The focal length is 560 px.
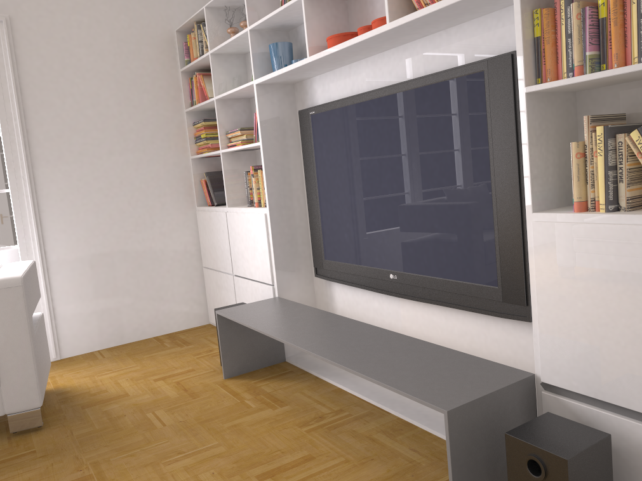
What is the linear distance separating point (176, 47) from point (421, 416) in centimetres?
350

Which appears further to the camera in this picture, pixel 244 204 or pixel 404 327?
pixel 244 204

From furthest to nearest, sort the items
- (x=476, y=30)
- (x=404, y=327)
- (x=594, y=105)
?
(x=404, y=327)
(x=476, y=30)
(x=594, y=105)

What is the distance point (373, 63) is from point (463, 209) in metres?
1.01

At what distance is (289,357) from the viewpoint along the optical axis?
375 cm

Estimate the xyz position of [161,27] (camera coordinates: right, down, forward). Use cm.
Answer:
(-129, -173, 452)

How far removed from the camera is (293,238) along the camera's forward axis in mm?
3733

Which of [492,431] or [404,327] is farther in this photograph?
[404,327]

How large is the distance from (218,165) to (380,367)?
10.0 ft

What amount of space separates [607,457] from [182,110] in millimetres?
3989

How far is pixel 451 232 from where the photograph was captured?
2.56 meters

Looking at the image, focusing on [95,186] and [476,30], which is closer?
[476,30]

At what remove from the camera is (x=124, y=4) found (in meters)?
4.36

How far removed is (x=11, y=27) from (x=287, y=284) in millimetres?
2690

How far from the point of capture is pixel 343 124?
3.14 metres

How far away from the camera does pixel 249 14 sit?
11.4ft

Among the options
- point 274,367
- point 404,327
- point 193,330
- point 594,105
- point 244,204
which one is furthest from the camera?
point 193,330

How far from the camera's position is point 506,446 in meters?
1.72

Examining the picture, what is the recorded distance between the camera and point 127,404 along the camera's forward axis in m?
3.26

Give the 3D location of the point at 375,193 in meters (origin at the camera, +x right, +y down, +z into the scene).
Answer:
(0.29, -0.25, 2.99)

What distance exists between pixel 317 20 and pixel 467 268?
5.03 ft

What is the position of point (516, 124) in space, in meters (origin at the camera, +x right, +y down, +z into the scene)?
(0.76, -0.45, 2.18)

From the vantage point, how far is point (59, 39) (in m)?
4.14
